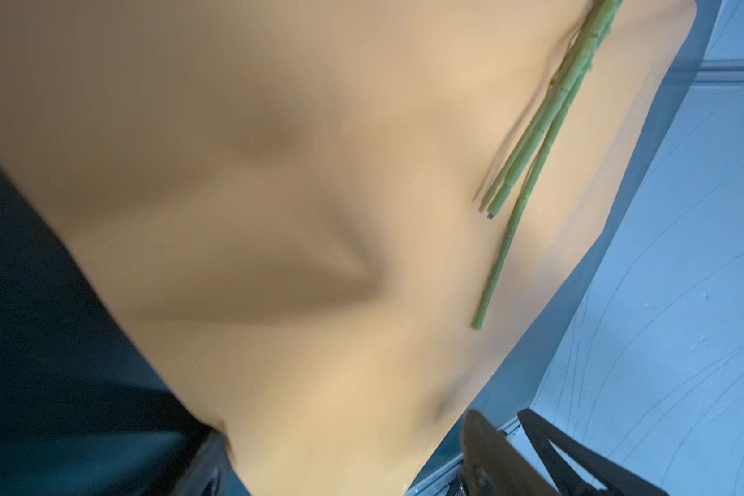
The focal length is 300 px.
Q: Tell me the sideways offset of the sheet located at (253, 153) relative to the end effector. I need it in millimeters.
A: 20 mm to the left
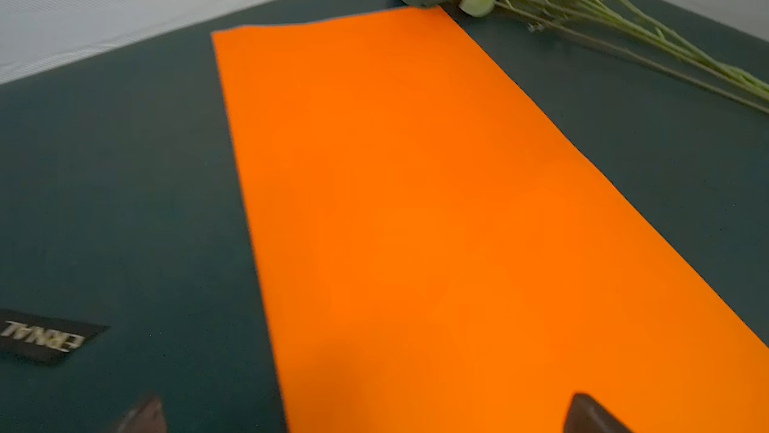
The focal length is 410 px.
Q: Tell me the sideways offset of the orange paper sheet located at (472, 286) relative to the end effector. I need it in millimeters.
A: 74 mm to the right
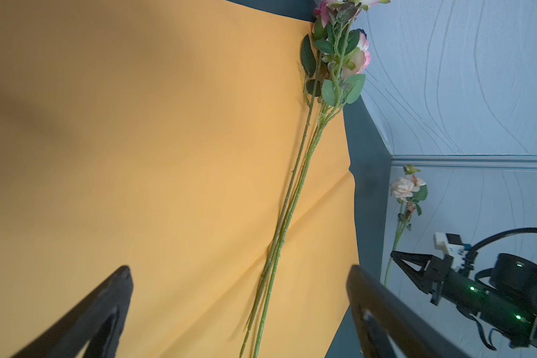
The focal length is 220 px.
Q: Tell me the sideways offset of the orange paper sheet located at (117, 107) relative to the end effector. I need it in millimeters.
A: 91 mm to the left
